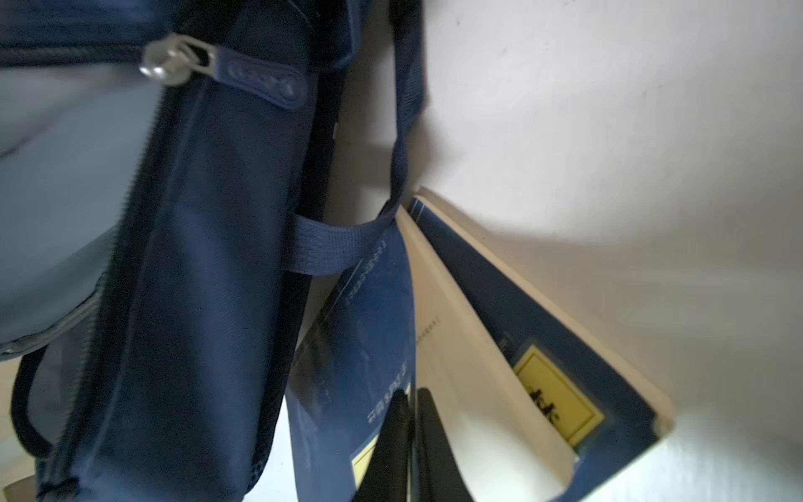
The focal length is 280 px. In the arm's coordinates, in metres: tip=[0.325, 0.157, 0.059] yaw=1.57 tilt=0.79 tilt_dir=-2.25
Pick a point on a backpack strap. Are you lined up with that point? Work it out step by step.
Backpack strap: pixel (324, 248)
Spot straight below the gripper: (457, 371)
Offset right in the picture ≈ -0.055 m
Offset up in the picture ≈ 0.050 m
Picture right, in the arm's axes = (cos(yaw), sin(yaw)) = (cos(1.57), sin(1.57)) = (0.001, 1.000)
Picture up, in the arm's axes = (-sin(yaw), cos(yaw)) = (-1.000, 0.001)
Move = offset right · picture right + offset up · picture up = -0.055 · (0.001, 1.000) + 0.050 · (-1.000, 0.001) = (-0.050, -0.055) m
New position = tip + move = (0.325, 0.157) + (-0.050, -0.055) = (0.275, 0.102) m
Length of the move = √((-0.050)² + (-0.055)²) = 0.074 m
Lined up (within 0.02 m)? 0.074 ≥ 0.02, so no
